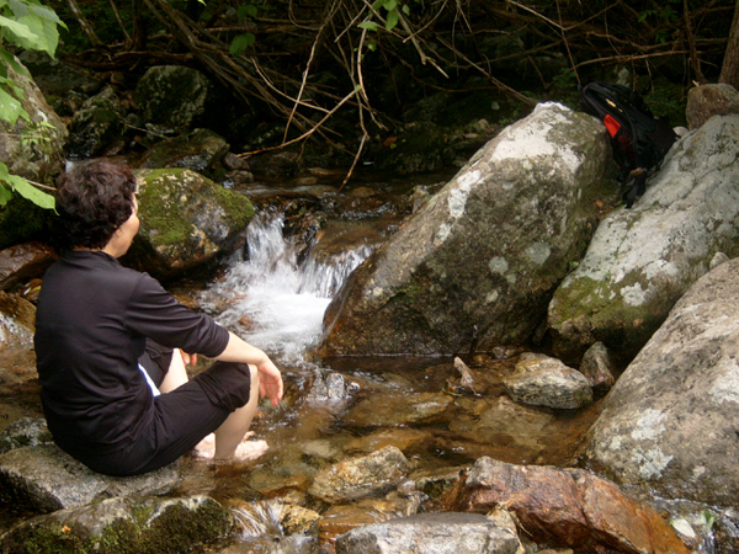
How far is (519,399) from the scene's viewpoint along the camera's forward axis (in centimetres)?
394

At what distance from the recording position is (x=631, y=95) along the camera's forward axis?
546 centimetres

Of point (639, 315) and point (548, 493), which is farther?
point (639, 315)

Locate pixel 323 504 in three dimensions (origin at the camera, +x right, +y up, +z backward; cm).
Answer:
(-23, -115, -290)

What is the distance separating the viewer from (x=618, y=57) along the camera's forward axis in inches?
281

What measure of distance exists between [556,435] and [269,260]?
3.89m

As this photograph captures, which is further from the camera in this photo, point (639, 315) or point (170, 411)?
point (639, 315)

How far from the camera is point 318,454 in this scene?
3398mm

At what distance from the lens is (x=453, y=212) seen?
179 inches

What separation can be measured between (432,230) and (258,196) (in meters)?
3.35

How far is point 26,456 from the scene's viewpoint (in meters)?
2.62

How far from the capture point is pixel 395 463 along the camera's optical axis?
10.3ft

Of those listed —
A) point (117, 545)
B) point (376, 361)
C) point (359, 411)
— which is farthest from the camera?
point (376, 361)

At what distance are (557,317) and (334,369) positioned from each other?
1810 millimetres

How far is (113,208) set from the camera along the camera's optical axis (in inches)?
91.3

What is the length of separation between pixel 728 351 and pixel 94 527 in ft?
10.2

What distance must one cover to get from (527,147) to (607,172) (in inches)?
43.0

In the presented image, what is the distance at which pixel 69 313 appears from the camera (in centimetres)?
223

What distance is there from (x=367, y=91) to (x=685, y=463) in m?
8.76

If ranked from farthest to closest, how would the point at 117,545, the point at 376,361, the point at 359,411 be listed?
the point at 376,361 → the point at 359,411 → the point at 117,545

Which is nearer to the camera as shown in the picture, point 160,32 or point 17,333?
point 17,333

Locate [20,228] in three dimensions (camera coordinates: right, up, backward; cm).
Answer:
(-327, 46, -537)

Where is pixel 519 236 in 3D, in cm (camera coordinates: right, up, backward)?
(120, 32, -459)
